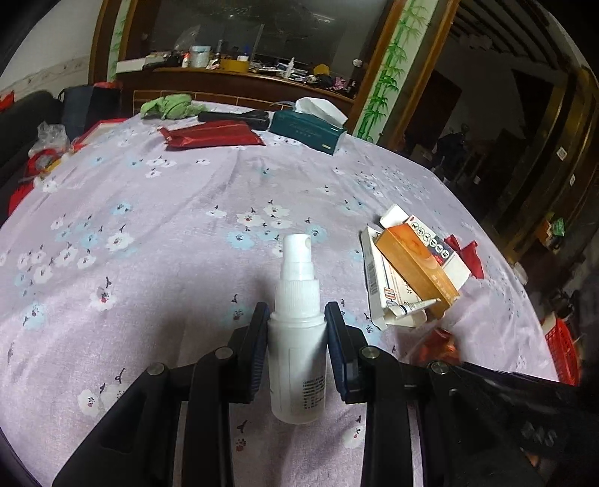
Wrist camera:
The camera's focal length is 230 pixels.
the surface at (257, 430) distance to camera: 0.099 m
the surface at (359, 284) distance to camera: 0.205 m
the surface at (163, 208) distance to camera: 0.200 m
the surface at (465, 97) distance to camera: 3.012 m
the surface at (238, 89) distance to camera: 0.776 m
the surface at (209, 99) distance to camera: 0.795 m
